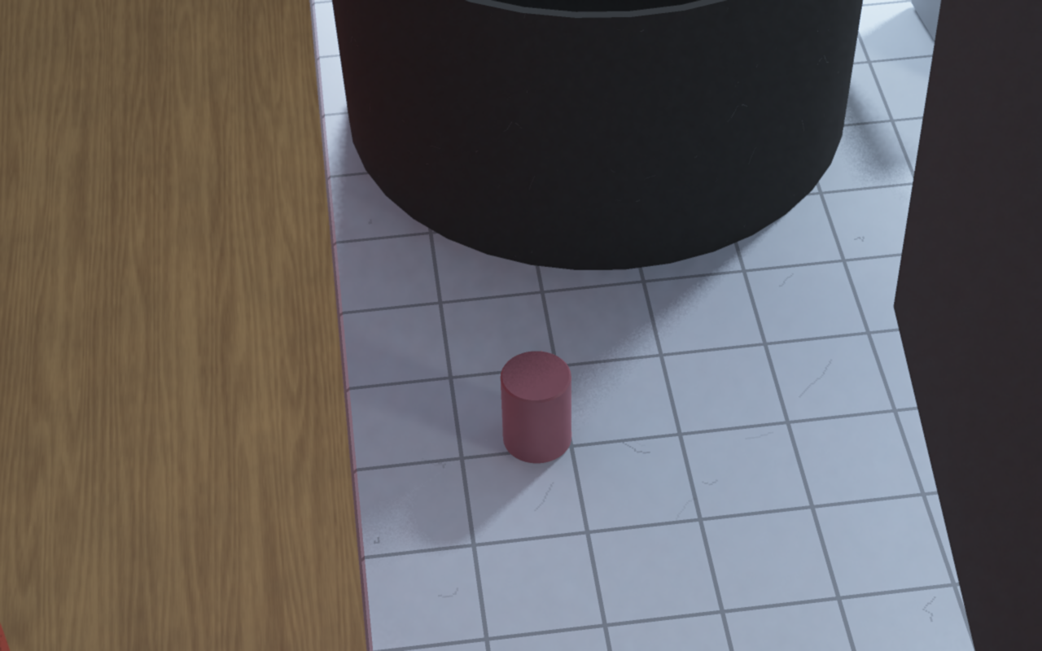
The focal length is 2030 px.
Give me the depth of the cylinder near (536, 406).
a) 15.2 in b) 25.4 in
b) 25.4 in
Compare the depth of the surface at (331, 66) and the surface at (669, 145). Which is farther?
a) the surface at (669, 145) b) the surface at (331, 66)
b) the surface at (331, 66)
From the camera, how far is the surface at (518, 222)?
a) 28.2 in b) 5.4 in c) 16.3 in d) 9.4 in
a) 28.2 in
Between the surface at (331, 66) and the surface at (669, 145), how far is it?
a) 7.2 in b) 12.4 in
a) 7.2 in
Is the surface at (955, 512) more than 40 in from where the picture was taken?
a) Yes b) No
b) No
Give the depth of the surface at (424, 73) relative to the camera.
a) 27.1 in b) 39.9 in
a) 27.1 in
